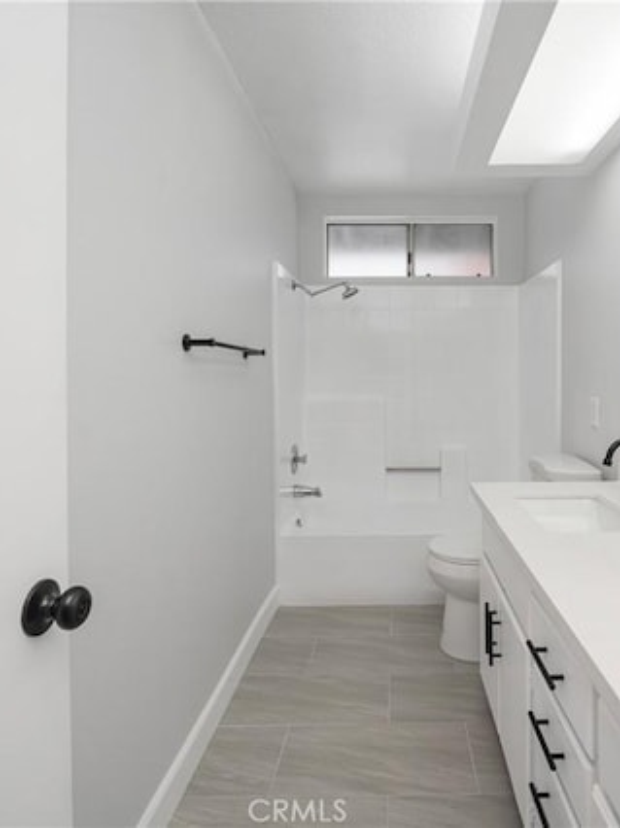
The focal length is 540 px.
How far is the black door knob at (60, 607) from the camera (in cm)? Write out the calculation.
Edge pixels: (21, 607), (92, 607)
Actual size ~ 8.9 cm
Size in pixels = 92 - 21 = 71 px
Distance from the camera = focal length * actual size / size in pixels = 540 * 8.9 / 71 = 67.7 cm
